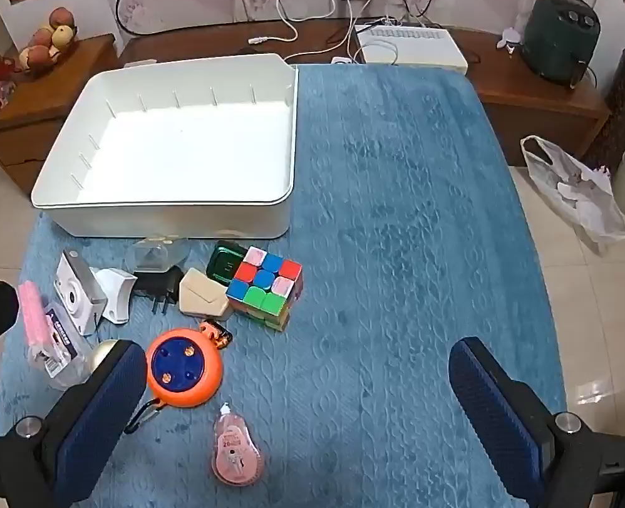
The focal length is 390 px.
direct distance the empty white bin @ x=169, y=217–the pink correction tape @ x=236, y=455: 247 mm.
measured depth of the table @ x=513, y=86: 1020 mm.
range to the orange round reel @ x=185, y=371: 339 mm.
nearer of the pink correction tape @ x=236, y=455 and the spot at x=340, y=183: The pink correction tape @ x=236, y=455.
the empty white bin @ x=169, y=217 observed depth: 383 mm.
the spot at x=588, y=190 depth (from camera): 1145 mm.
the orange round reel @ x=185, y=371 → the table @ x=513, y=86 length: 1203 mm.
the spot at x=307, y=170 vs the spot at x=550, y=73 closest: The spot at x=307, y=170.
